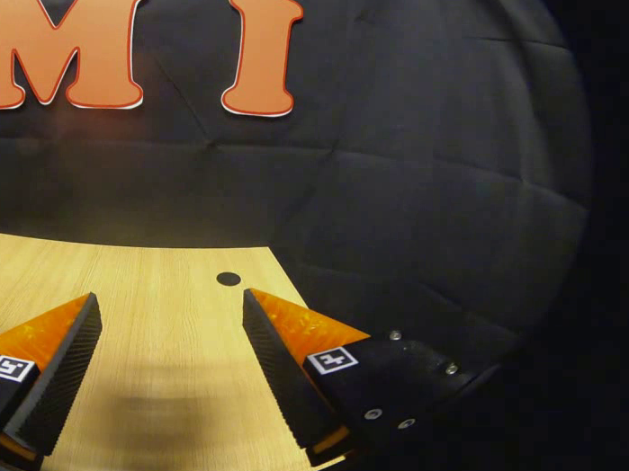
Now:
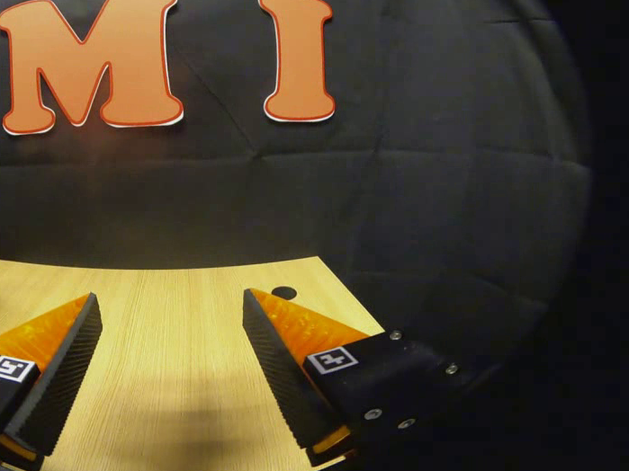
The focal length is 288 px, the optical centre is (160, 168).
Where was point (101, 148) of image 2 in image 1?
[64, 126]
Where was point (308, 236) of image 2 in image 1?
[257, 227]
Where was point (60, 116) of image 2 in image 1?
[30, 94]
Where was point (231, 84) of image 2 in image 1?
[191, 75]
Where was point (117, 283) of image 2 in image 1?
[73, 256]
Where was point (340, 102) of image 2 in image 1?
[299, 100]
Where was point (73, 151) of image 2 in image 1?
[39, 127]
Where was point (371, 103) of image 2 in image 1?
[332, 104]
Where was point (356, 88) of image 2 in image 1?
[319, 89]
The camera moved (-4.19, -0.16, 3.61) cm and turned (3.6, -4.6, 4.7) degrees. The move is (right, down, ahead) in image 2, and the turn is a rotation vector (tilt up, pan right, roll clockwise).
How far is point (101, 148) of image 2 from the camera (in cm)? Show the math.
Match in image 1: (64, 126)
Lens distortion: too large to triangulate
Estimated depth ≈ 53.4 cm
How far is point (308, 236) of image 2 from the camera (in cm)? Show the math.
Match in image 1: (257, 227)
Lens distortion: too large to triangulate
Estimated depth ≈ 57.8 cm
